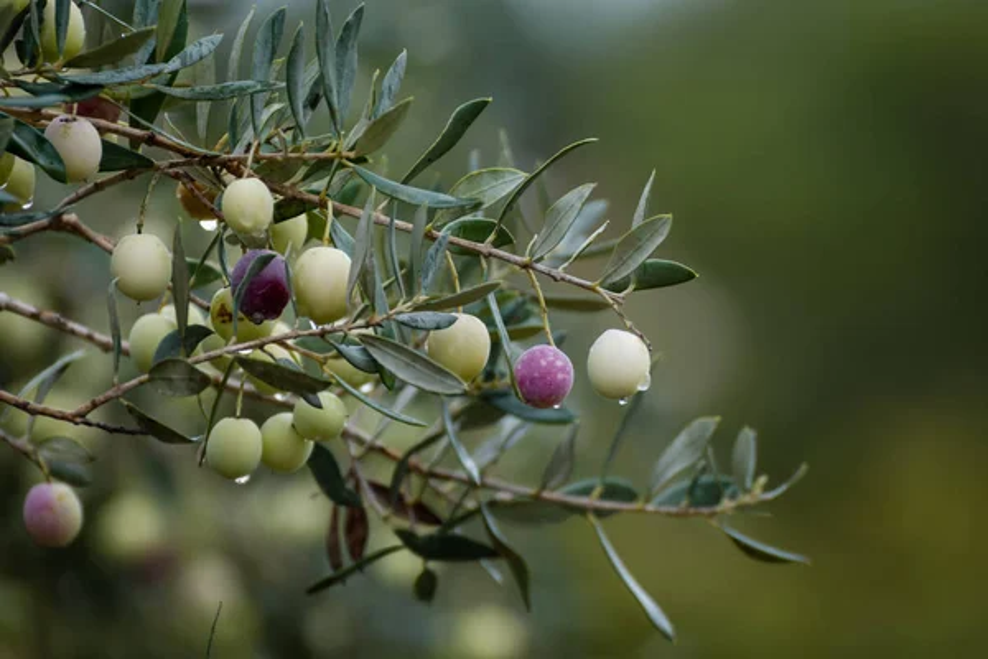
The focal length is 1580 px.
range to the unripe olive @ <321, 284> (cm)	40.3
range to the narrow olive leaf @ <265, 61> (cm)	43.9
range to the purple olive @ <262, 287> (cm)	40.2
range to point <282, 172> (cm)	43.0
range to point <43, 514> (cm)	51.8
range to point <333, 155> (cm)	42.5
